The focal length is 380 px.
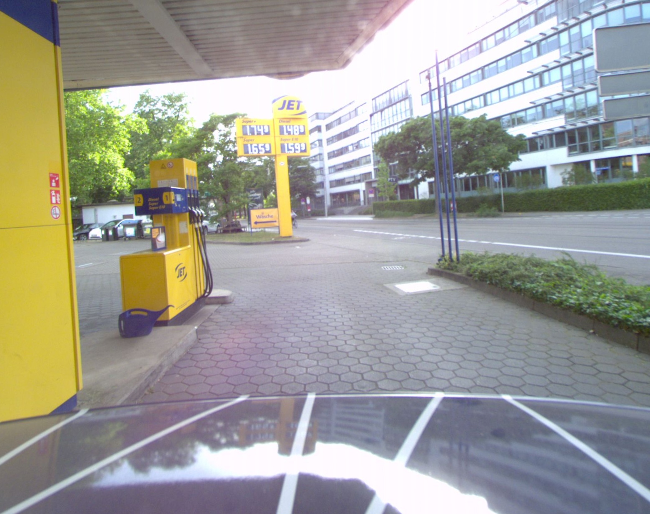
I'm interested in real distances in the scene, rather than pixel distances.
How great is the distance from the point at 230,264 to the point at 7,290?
1114cm

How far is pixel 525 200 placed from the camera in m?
31.1

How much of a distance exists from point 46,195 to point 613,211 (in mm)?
31113

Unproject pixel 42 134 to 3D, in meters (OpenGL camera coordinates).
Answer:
(-1.96, 0.84, -2.47)

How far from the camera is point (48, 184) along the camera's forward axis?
100 inches

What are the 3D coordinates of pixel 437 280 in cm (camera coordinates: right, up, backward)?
(236, -46, -821)

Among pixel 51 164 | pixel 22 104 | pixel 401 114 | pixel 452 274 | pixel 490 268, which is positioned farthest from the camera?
pixel 401 114

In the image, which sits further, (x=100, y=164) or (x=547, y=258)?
(x=100, y=164)

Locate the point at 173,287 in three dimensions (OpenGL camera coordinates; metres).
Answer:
(-1.97, -0.38, -4.97)

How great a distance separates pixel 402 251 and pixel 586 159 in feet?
97.2

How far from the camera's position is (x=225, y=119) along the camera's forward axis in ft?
82.1

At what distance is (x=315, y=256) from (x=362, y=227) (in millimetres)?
14866

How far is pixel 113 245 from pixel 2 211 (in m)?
24.6

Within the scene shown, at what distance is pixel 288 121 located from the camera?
20.1 m

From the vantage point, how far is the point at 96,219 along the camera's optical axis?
115ft

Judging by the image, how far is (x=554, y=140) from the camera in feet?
120

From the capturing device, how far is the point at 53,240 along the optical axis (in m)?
2.51

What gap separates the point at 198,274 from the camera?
598 centimetres

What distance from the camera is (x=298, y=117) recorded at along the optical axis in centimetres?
2014

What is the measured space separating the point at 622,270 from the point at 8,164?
1116 cm

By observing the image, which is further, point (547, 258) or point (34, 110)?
point (547, 258)

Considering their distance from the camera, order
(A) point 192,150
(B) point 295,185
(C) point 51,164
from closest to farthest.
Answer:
(C) point 51,164
(A) point 192,150
(B) point 295,185

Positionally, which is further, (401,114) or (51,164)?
(401,114)
